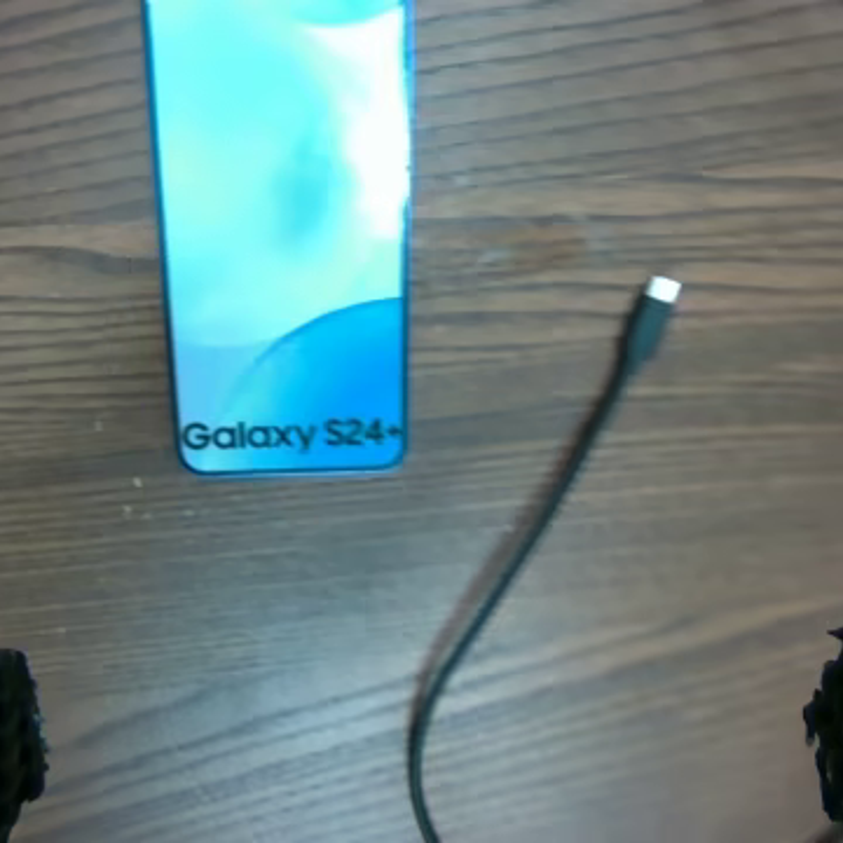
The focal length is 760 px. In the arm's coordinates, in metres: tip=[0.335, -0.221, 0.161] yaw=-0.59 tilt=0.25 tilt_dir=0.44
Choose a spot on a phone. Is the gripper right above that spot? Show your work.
Phone: at (279, 73)
Going straight down, the gripper lands at: (337, 412)
Gap right in the image ~ -0.015 m
Gap up in the image ~ 0.102 m
Image right, in the arm's axes = (cos(yaw), sin(yaw)) = (cos(-0.59), sin(-0.59)) = (0.831, -0.556)
Image up, in the arm's axes = (-sin(yaw), cos(yaw)) = (0.556, 0.831)
Move = gap right * image right + gap up * image up = -0.015 * (0.831, -0.556) + 0.102 * (0.556, 0.831) = (0.044, 0.093) m
Goal = tip + move = (0.335, -0.221) + (0.044, 0.093) = (0.379, -0.128) m
Length of the move = sqrt(0.044**2 + 0.093**2) = 0.103 m
Lined up (within 0.02 m)? 0.103 >= 0.02, so no
